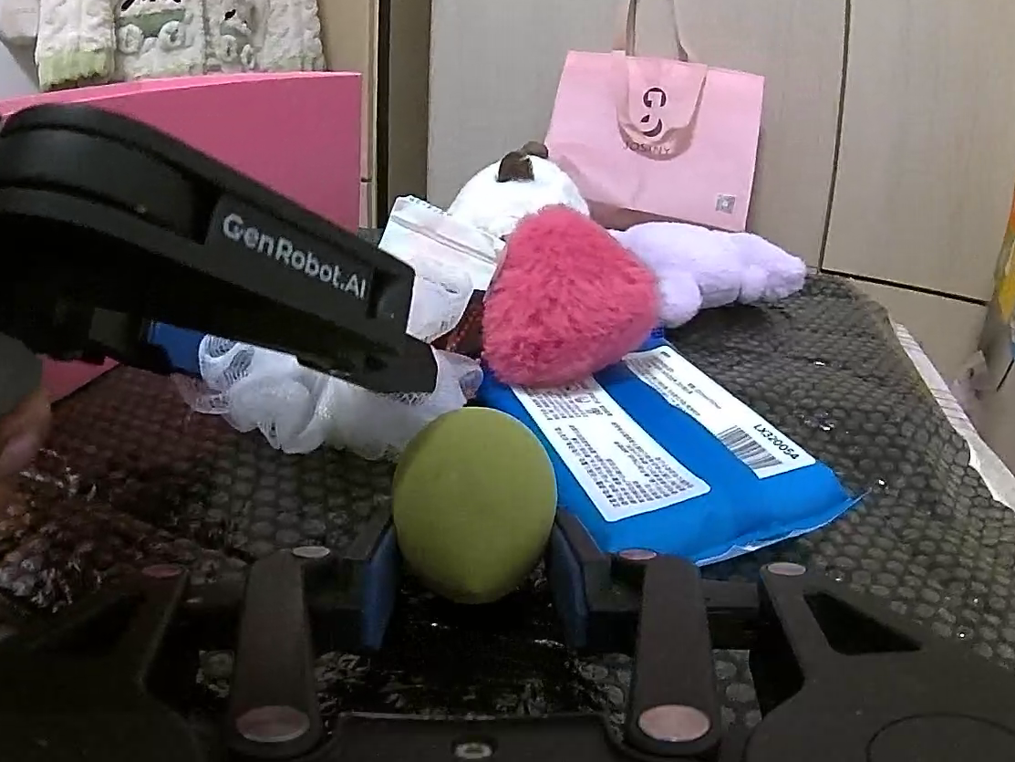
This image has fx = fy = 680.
<question>Could a parallel gripper set to 5cm close around the green egg-shaped soft ball?</question>
<answer>yes</answer>
<question>Measure the pink tote bag seen at [656, 139] to the purple plush seen at [701, 266], straight line.</question>
<answer>~69.9cm</answer>
<question>Report the point-to-point distance between the green egg-shaped soft ball seen at [473, 501] and the pink box seen at [291, 130].</question>
<answer>~29.2cm</answer>
